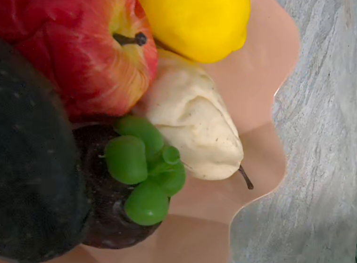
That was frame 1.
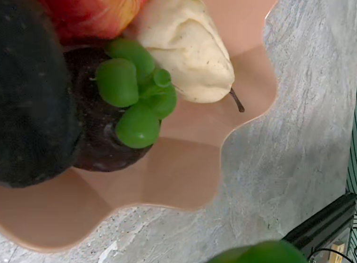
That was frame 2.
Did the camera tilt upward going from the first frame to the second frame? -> no
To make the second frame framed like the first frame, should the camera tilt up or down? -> up
